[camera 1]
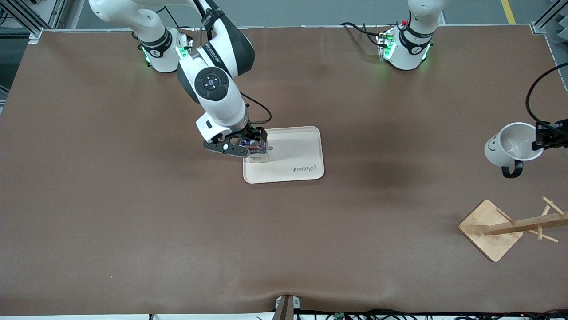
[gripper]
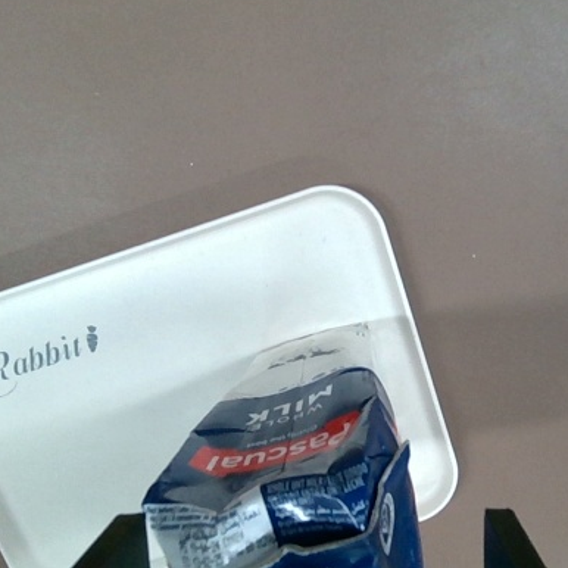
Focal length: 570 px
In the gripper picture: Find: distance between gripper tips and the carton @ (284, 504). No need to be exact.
2 cm
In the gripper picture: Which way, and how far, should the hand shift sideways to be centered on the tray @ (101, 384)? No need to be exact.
14 cm to the left
